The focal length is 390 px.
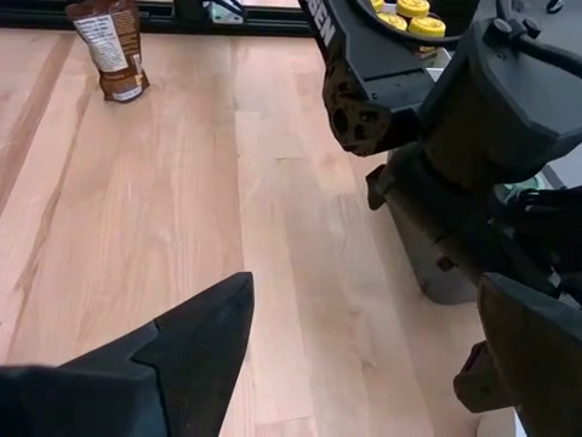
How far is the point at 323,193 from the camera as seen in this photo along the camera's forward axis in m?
0.46

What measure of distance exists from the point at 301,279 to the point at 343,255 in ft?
0.18

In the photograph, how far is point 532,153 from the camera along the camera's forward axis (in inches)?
6.76

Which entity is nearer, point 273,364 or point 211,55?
point 273,364

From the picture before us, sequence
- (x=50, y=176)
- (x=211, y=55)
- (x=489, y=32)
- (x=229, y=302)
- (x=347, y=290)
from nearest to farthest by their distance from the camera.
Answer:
1. (x=229, y=302)
2. (x=489, y=32)
3. (x=347, y=290)
4. (x=50, y=176)
5. (x=211, y=55)

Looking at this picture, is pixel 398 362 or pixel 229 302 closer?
pixel 229 302

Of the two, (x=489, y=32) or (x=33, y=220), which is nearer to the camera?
(x=489, y=32)

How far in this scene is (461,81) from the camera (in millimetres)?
184

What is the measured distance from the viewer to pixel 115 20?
0.48 meters

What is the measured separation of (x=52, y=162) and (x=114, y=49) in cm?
15.5

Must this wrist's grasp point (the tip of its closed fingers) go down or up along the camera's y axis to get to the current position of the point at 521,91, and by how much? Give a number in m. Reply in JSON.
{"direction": "up", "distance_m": 0.076}

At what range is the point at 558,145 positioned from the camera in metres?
0.17

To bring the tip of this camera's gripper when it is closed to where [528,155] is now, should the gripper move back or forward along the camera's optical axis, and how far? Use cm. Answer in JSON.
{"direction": "forward", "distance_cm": 6.6}

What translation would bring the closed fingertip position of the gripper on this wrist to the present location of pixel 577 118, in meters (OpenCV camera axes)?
(0.112, -0.066, 0.061)

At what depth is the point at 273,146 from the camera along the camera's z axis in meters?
0.51

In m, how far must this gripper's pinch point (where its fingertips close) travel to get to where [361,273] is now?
0.29

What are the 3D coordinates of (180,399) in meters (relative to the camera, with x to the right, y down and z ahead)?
(-0.018, 0.030, 0.067)

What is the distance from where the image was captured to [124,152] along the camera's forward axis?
1.588ft

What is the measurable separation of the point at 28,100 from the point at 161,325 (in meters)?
0.58

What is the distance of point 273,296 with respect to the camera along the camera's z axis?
1.229ft

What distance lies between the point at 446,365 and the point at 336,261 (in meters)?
0.14

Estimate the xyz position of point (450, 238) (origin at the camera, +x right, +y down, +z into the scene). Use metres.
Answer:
(0.099, 0.012, 0.234)

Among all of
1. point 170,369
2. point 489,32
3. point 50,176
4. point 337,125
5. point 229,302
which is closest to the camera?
point 170,369

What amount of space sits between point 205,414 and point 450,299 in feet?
1.11

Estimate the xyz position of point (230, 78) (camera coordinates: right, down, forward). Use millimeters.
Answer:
(-88, -209, 597)

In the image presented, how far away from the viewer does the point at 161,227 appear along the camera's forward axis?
418 mm

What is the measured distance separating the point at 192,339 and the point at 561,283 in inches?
8.80
